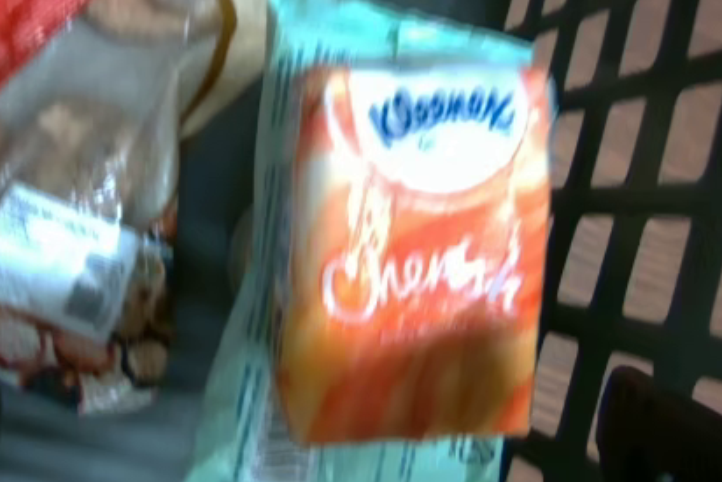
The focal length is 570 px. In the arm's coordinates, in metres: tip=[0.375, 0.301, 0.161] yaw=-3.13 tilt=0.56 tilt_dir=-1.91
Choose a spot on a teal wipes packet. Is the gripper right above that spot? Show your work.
Teal wipes packet: at (330, 28)
Where the gripper would land: (260, 363)
Offset right in the image ≈ 0.017 m
Offset up in the image ≈ 0.078 m
Image right, in the arm's axes = (cos(yaw), sin(yaw)) = (cos(-3.13), sin(-3.13)) = (-1.000, -0.012)
Image up, in the arm's axes = (-sin(yaw), cos(yaw)) = (0.012, -1.000)
Move = offset right × image right + offset up × image up = 0.017 × (-1.000, -0.012) + 0.078 × (0.012, -1.000) = (-0.016, -0.078) m
New position = tip + move = (0.375, 0.301) + (-0.016, -0.078) = (0.359, 0.223) m
Distance to move = √((-0.016)² + (-0.078)²) = 0.080 m
Lined up (within 0.02 m)? 0.080 ≥ 0.02, so no
